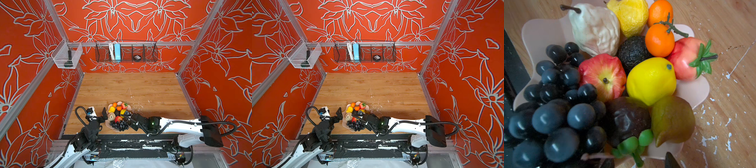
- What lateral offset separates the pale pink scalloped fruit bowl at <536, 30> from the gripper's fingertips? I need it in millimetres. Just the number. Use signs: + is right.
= -131
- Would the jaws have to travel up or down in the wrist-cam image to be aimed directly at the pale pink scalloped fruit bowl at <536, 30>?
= up
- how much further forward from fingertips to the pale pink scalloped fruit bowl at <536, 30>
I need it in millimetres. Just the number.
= 107
